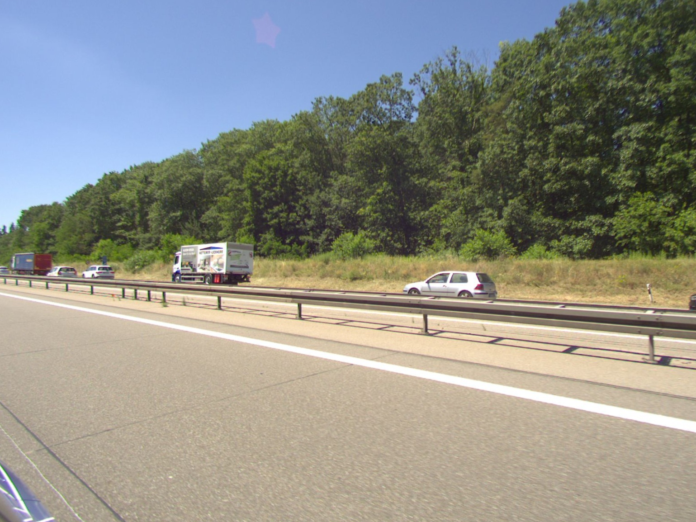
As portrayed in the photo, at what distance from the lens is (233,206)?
3008 inches

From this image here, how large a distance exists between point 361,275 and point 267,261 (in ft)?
25.8

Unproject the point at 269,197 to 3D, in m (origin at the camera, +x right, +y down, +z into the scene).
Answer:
(-11.04, -8.64, 64.02)

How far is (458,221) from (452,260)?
19.3m

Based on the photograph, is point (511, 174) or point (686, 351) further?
point (511, 174)

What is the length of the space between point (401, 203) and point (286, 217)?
16.8 metres

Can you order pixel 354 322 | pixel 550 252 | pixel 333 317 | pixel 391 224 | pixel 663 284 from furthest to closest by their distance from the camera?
pixel 391 224
pixel 550 252
pixel 663 284
pixel 333 317
pixel 354 322

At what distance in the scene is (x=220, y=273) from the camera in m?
36.7

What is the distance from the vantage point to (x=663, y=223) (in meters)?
31.5

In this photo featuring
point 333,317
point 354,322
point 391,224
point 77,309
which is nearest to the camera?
point 354,322

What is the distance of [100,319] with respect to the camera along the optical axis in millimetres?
12540

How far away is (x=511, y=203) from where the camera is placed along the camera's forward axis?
39089 mm

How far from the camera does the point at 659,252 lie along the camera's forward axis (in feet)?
103

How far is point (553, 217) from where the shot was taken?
138 feet

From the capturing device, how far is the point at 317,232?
60.8m

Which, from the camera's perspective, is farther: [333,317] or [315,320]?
[333,317]

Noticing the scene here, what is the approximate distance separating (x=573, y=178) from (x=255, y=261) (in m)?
27.9

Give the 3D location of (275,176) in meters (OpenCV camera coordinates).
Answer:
(-10.40, -11.84, 65.05)

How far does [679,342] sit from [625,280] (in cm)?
1881

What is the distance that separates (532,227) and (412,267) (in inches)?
519

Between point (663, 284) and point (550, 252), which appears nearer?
point (663, 284)

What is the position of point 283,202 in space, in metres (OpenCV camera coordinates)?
(-9.05, -8.07, 64.27)

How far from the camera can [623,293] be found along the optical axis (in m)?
24.0
